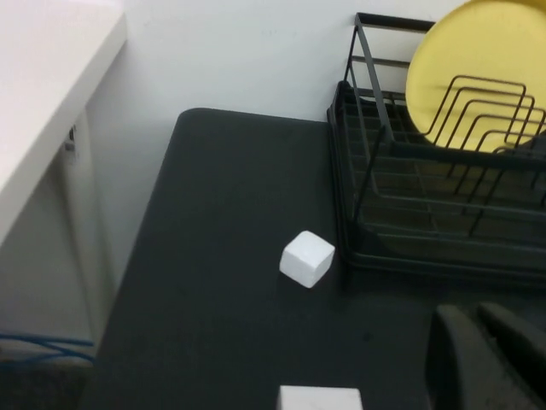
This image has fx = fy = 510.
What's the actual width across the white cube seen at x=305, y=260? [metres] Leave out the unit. 0.043
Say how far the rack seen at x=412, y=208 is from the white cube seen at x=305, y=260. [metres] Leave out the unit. 0.170
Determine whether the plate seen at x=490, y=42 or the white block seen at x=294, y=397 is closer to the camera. white block
